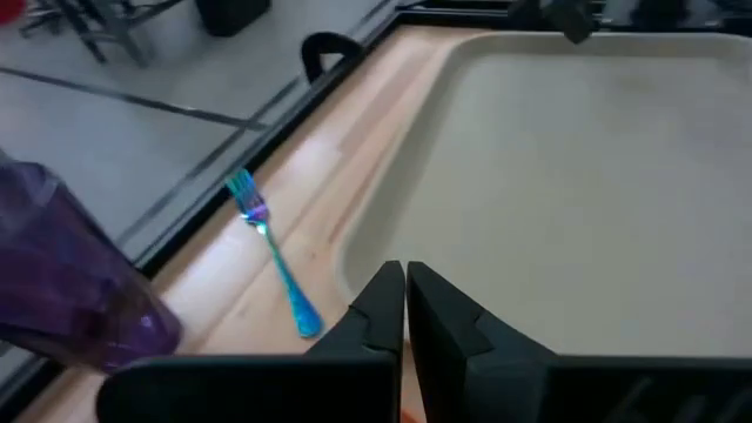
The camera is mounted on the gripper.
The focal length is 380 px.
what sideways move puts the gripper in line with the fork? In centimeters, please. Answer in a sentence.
The off-center distance of the fork from the gripper centerline is 14.2 centimeters to the left.

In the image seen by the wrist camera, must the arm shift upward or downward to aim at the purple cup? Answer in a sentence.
For pointing at the purple cup, the required shift in the wrist image is down.

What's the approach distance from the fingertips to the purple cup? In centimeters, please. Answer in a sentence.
Ignoring sideways offset, the purple cup is ahead of the fingertips along the gripper's pointing direction by 9.3 centimeters.

